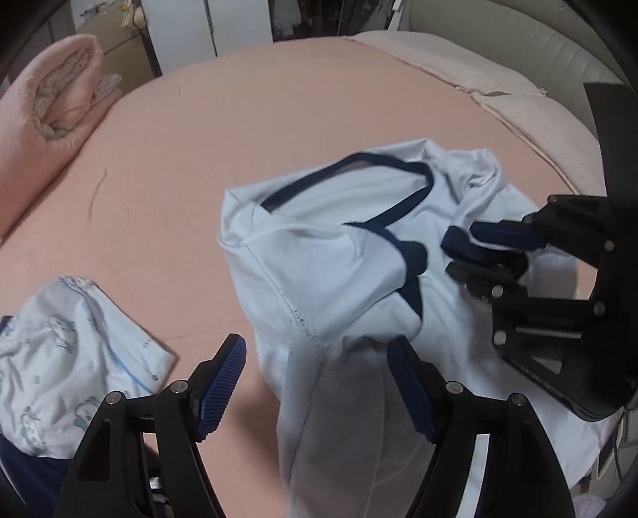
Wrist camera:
Q: whether the pink bed at [191, 167] is farther from the viewer than pixel [492, 287]
A: Yep
Q: is pixel [241, 383] behind pixel [212, 181] depth-wise
A: Nope
Q: Estimate depth: pixel [443, 393].
A: Approx. 2.6 inches
Q: Between pixel [321, 107] and pixel [162, 343], what's closest to the camera?
A: Pixel [162, 343]
Q: What distance separates pixel [283, 175] from the camera?
A: Approx. 8.0 inches
Q: If you stretched a string from the pink bed at [191, 167] straight to pixel [212, 181], how long would it be?
A: Approx. 1.7 inches
Q: Measure the straight-line distance from pixel [443, 393] to pixel [241, 383].
A: Approx. 4.3 inches
